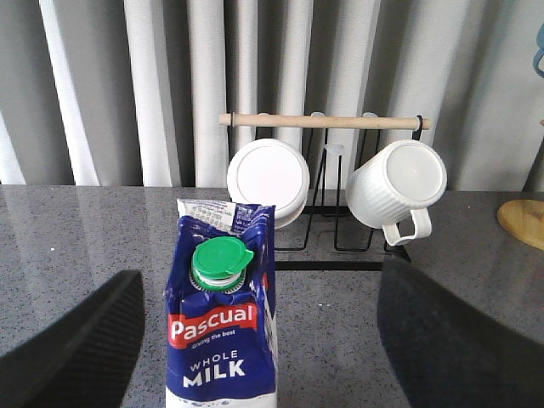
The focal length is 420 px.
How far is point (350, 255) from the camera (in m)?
0.536
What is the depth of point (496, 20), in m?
0.596
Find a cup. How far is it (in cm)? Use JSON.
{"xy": [393, 187], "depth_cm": 42.3}
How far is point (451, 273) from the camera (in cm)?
52.5
